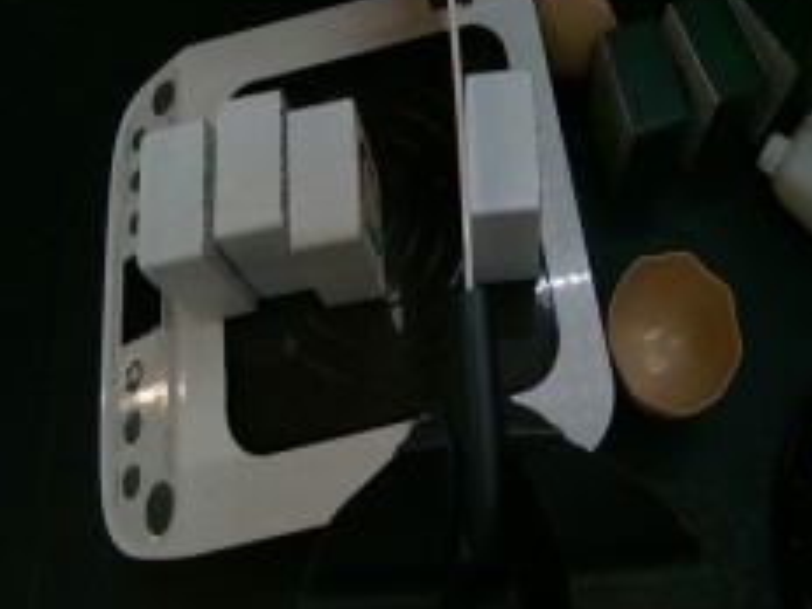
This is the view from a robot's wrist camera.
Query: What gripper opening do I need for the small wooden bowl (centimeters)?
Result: 4.2 centimeters
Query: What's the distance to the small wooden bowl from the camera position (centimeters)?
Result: About 19.9 centimeters from the camera.
